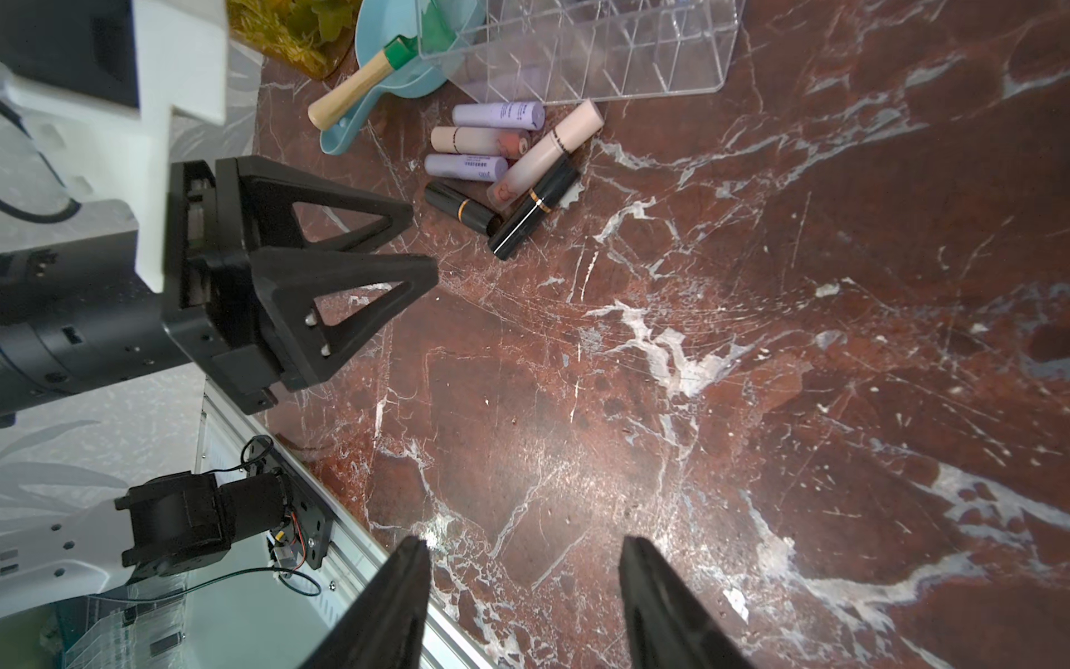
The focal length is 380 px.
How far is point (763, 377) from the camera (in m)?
0.20
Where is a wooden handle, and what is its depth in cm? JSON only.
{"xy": [332, 105], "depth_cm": 33.9}
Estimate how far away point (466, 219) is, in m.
0.29
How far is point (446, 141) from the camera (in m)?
0.31
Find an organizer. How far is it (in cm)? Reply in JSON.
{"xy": [666, 49], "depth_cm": 22.5}
